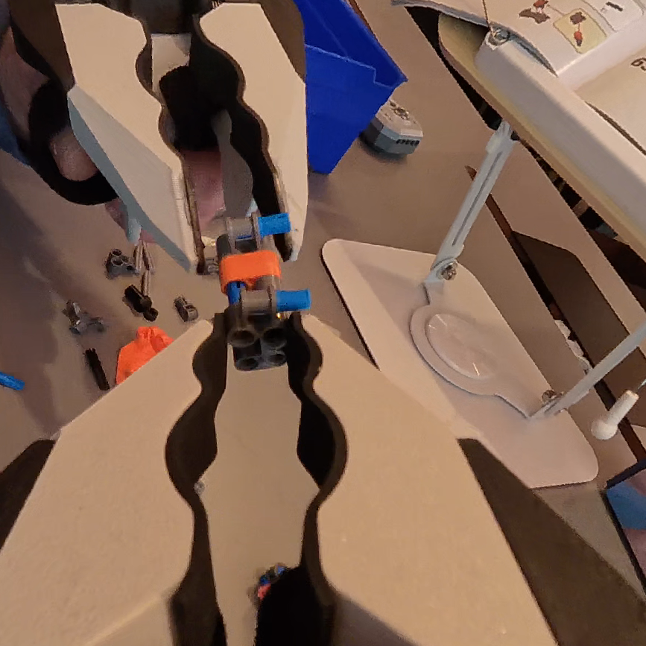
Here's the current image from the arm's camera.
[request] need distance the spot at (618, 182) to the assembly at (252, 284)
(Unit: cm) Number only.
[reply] 24.8
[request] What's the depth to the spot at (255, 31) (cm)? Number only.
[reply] 20.7
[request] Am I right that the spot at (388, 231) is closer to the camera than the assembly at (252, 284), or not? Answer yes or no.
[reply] no
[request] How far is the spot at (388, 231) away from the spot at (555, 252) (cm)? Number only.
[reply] 25.0
